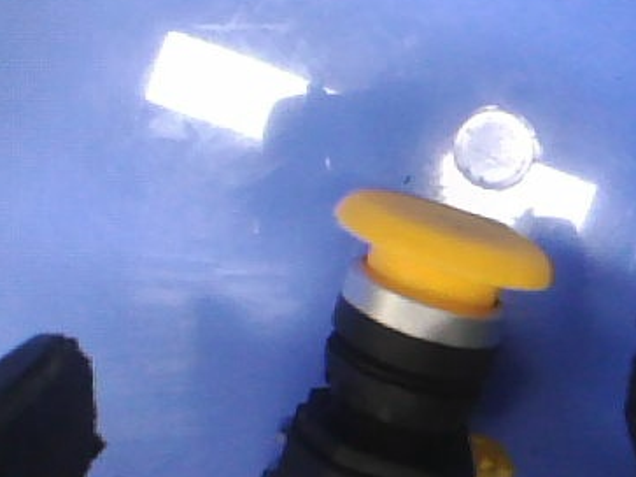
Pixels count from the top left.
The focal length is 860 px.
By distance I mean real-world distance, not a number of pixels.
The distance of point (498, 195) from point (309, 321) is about 2 inches.
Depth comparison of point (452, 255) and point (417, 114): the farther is point (417, 114).
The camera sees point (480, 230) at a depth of 6 inches.
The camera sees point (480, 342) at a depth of 6 inches.
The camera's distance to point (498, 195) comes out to 7 inches.
